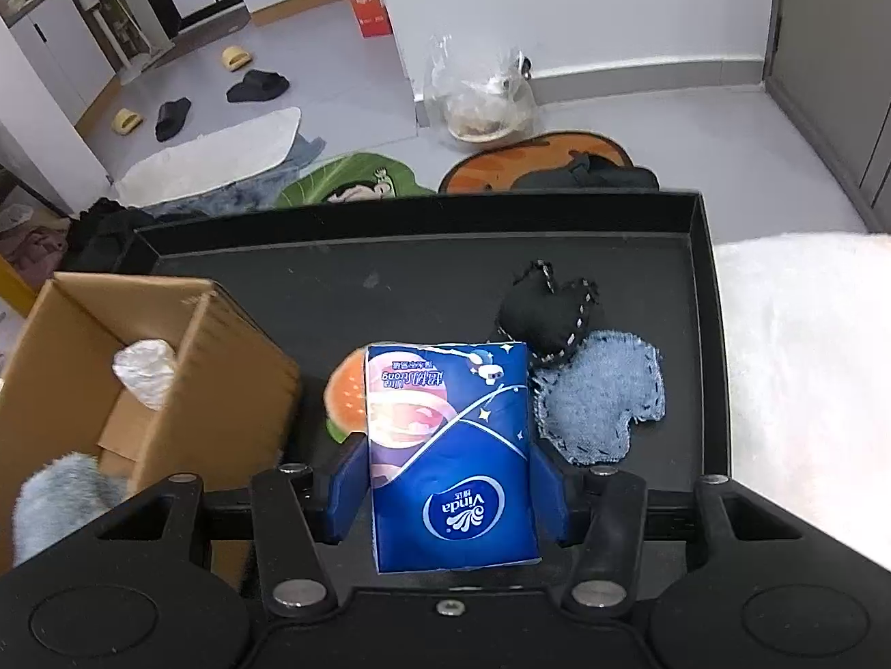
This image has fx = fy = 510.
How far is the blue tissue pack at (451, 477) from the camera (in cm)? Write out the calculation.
True span ~ 6.3 cm
Opposite edges: (445, 344), (456, 570)
Apparent span = sqrt((456 - 445)**2 + (570 - 344)**2) = 226 px
Depth = focal length * true span / apparent span = 510 * 6.3 / 226 = 14.2 cm
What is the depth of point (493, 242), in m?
0.297
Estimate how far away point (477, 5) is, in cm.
94.4
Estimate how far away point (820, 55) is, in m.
0.782
